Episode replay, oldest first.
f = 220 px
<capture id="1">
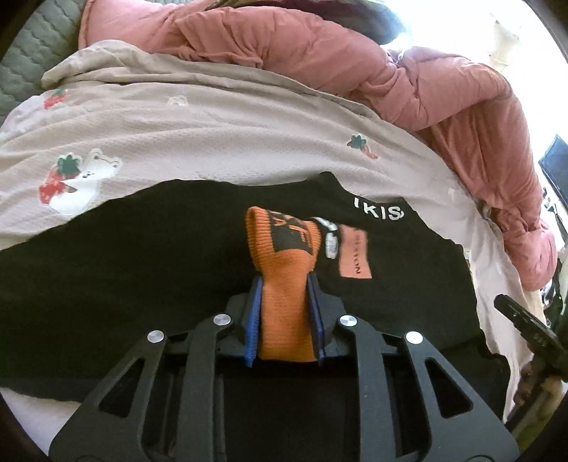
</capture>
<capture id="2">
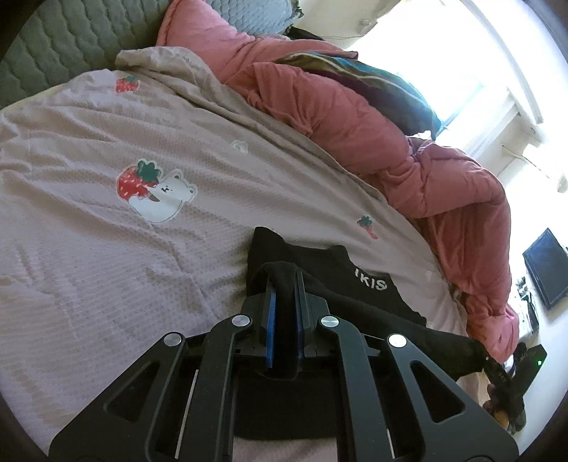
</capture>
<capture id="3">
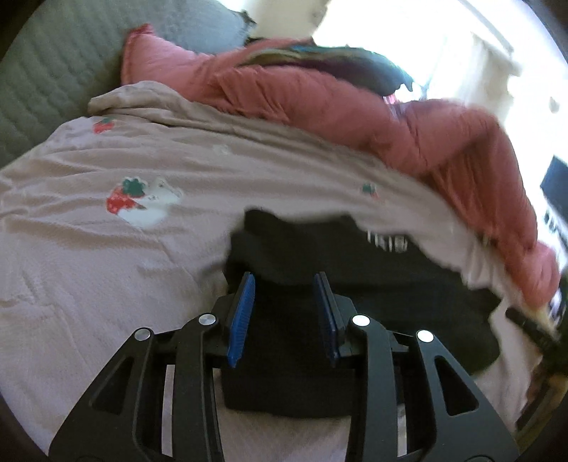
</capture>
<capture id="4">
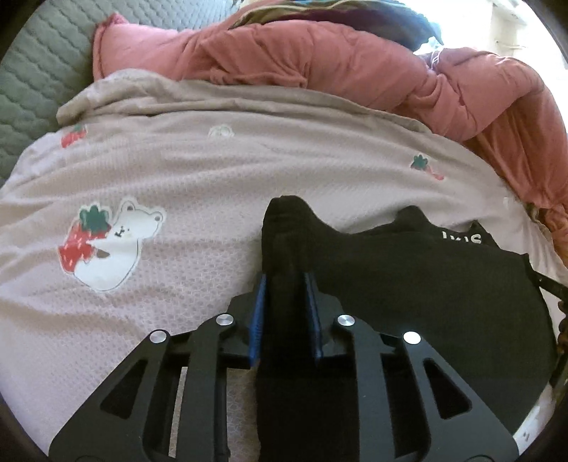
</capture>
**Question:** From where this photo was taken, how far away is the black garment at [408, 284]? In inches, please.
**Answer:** approx. 4.9 inches

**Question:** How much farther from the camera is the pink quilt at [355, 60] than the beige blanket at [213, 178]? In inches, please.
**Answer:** approx. 4.5 inches

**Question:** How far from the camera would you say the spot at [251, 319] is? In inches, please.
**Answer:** approx. 3.1 inches

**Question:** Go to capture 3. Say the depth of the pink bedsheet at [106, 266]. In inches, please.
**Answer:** approx. 5.7 inches

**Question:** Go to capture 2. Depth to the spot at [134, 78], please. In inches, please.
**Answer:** approx. 11.2 inches

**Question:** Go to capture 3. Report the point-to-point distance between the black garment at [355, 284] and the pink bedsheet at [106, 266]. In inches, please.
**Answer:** approx. 9.1 inches

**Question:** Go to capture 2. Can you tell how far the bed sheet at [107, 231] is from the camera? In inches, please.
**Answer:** approx. 6.1 inches

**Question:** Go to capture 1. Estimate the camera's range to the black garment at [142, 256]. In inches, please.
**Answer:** approx. 4.9 inches

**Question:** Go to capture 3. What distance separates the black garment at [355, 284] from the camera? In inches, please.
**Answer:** approx. 7.7 inches

